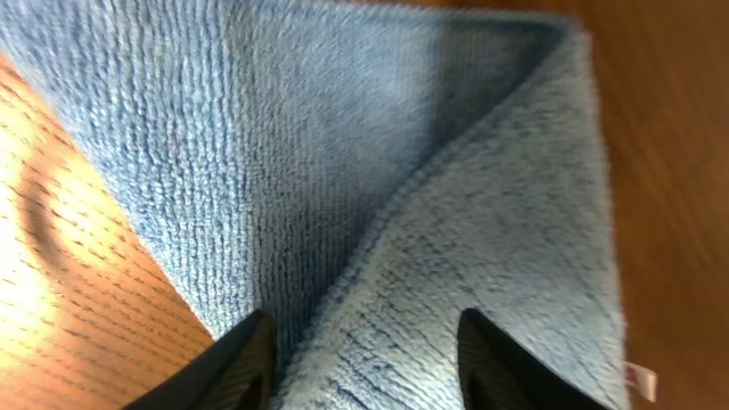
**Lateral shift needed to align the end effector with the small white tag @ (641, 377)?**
13.8 cm to the right

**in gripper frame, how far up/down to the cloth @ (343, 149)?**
4.1 cm up

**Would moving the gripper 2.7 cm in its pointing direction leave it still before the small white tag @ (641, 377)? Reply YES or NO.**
YES

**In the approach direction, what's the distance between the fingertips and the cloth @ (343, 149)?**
Around 3.0 cm

